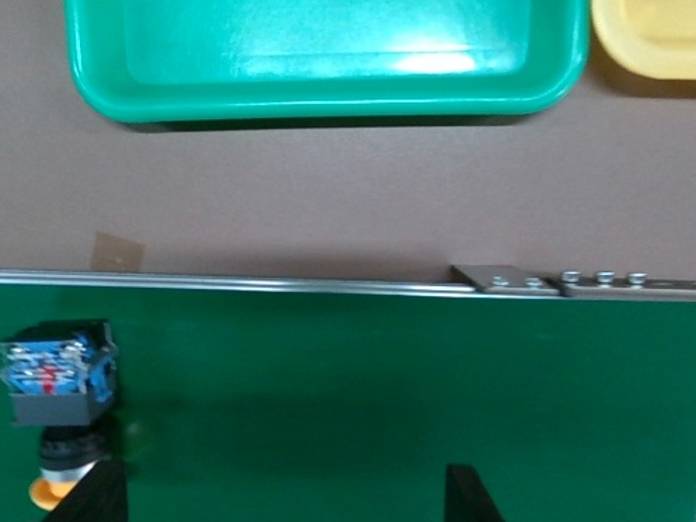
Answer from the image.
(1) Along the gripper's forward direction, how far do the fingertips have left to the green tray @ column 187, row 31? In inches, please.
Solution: 5.6 inches
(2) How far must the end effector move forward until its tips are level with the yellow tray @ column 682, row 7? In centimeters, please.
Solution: 12.4 centimeters
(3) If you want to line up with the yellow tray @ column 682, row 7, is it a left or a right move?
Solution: right
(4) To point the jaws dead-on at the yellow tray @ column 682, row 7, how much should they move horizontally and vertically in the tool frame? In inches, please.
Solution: right 7.5 inches; up 7.2 inches
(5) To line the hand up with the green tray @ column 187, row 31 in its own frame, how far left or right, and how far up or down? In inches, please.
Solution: left 2.4 inches; up 6.9 inches
